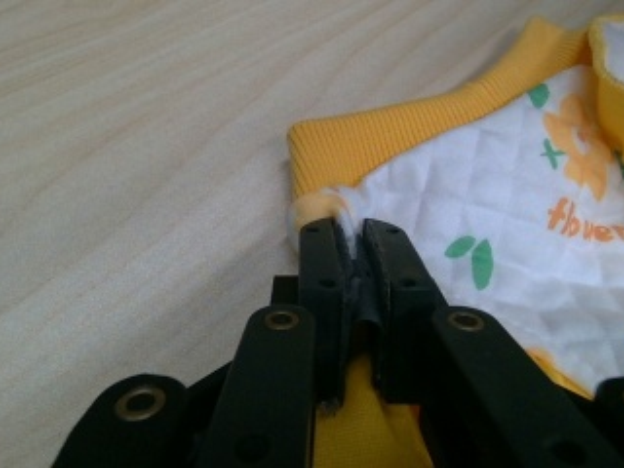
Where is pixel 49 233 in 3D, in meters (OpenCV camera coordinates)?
(-0.069, 0.000, 0.112)

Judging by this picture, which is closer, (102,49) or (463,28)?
(102,49)

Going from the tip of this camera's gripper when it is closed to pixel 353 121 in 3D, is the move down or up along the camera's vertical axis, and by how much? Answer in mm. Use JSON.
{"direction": "up", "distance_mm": 38}

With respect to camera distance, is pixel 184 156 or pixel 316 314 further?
pixel 184 156

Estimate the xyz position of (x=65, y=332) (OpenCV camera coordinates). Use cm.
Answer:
(-6.1, 2.4, 10.4)

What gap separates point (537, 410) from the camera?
5.2 centimetres

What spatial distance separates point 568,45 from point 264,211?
115 mm

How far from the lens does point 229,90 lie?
0.14m

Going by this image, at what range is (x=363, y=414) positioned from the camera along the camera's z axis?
80 millimetres

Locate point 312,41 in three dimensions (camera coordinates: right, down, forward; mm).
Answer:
(0, -67, 147)

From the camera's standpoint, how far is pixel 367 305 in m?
0.09

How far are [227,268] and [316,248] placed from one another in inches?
1.43

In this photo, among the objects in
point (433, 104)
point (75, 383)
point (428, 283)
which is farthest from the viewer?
point (433, 104)

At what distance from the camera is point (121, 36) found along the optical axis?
13.7 cm

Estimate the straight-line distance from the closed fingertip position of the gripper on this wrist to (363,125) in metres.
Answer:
0.04

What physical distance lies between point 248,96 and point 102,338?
0.08 metres

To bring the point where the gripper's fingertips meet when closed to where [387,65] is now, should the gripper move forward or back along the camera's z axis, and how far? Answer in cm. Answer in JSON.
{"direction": "forward", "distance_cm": 3.4}

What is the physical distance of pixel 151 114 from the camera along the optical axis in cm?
12.8

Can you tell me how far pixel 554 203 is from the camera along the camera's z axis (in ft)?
0.34

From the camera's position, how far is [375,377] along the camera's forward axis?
3.18 inches

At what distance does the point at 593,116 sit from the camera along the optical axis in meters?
0.12

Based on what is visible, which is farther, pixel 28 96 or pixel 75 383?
pixel 28 96

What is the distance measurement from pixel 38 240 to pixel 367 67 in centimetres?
11.4

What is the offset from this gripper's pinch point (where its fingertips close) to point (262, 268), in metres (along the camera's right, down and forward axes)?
(-0.024, 0.002, 0.003)

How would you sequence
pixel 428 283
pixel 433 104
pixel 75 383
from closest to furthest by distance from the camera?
pixel 428 283
pixel 75 383
pixel 433 104

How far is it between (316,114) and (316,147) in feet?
0.10

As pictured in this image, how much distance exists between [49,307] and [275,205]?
63 millimetres
